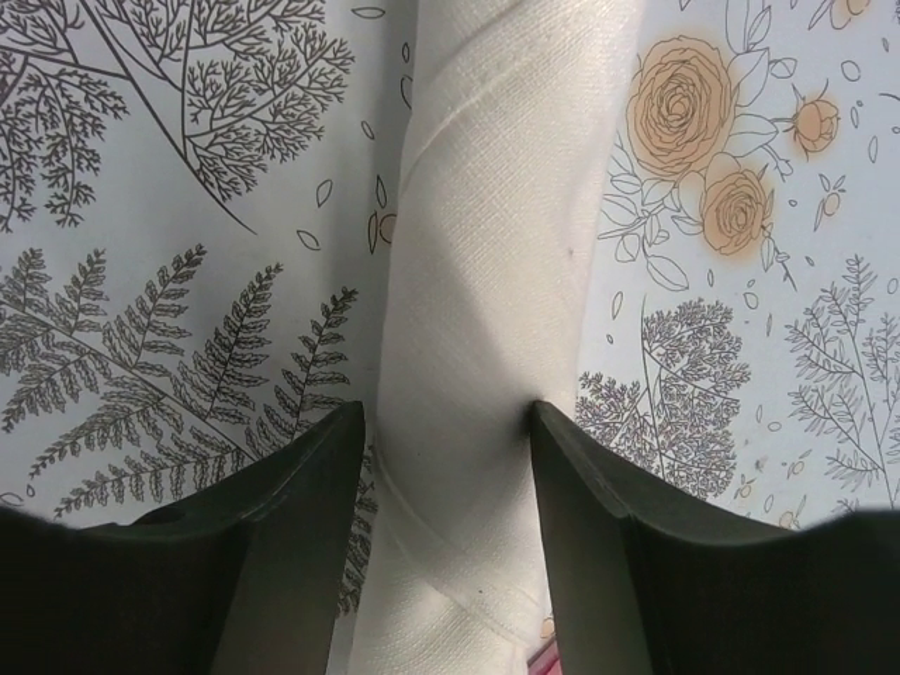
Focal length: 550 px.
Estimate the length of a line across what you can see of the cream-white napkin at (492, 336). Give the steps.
Physical size ≈ 5.3 cm
Edges: (385, 325), (577, 346)
Apparent size = √((577 - 385)² + (346 - 325)²) = 193 px
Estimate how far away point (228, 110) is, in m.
0.123
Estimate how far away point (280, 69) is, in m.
0.123
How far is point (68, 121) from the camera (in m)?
0.113
